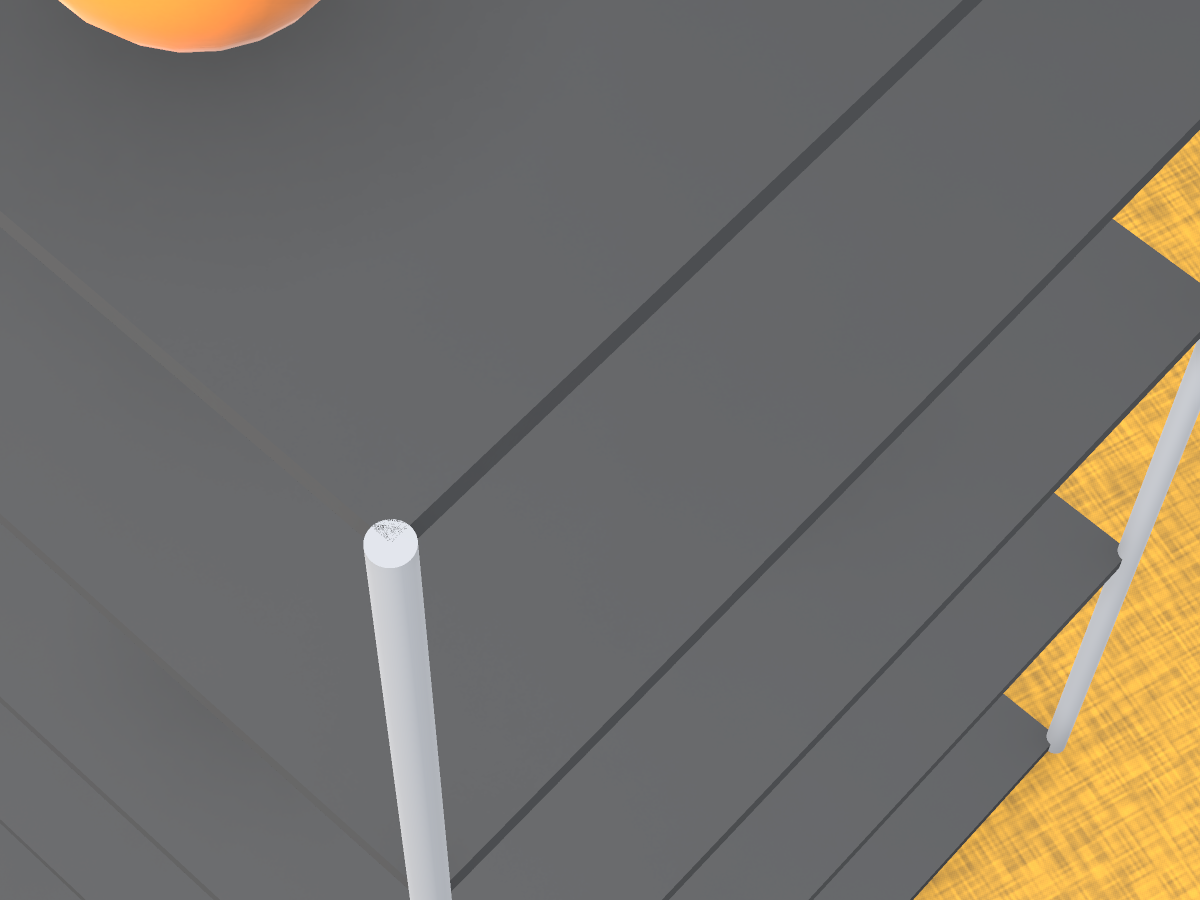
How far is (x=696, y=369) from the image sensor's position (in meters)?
0.65

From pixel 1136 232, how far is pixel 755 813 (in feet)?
1.31

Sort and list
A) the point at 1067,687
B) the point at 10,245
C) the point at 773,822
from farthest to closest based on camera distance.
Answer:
the point at 1067,687
the point at 773,822
the point at 10,245

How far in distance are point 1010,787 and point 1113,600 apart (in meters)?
0.13

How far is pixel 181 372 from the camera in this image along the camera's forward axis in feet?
1.52

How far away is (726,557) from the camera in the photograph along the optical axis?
2.054 feet

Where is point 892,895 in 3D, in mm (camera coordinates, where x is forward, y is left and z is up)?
(1100, -107, -162)

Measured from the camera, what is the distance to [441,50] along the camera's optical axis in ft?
1.60

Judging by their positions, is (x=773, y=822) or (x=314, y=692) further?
(x=773, y=822)

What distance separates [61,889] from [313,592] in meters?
0.51

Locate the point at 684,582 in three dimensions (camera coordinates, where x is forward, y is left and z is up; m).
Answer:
(0.623, -0.017, -0.027)

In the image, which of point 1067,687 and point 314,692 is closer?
point 314,692

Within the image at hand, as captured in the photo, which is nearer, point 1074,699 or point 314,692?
point 314,692

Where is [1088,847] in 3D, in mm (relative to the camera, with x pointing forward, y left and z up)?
(1118, -181, -147)

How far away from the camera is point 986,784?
3.675 feet

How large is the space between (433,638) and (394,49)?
0.540 feet

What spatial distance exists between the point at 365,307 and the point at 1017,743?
2.301ft

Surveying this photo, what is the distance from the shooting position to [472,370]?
1.514 feet

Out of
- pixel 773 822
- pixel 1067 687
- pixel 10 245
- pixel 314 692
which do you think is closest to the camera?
pixel 314 692

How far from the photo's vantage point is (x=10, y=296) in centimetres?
65.3

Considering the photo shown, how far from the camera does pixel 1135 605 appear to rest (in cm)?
116.3

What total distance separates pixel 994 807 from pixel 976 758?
20 millimetres

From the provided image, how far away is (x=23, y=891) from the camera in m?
1.10
